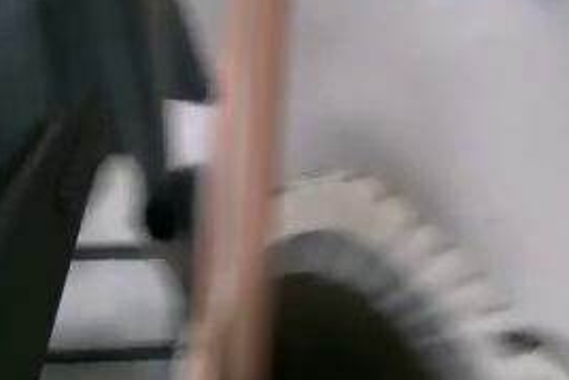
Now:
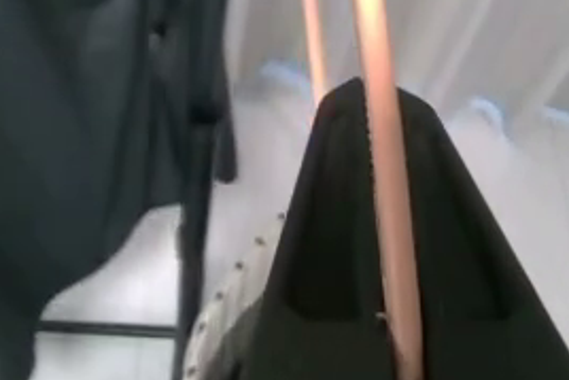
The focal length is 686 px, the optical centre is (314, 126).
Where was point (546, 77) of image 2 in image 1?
out of view
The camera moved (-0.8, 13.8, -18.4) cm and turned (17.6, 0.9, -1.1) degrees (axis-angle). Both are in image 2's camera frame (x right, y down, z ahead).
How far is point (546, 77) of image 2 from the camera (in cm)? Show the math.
Same point in image 1: out of view, so can't triangulate
Estimated depth: about 135.4 cm
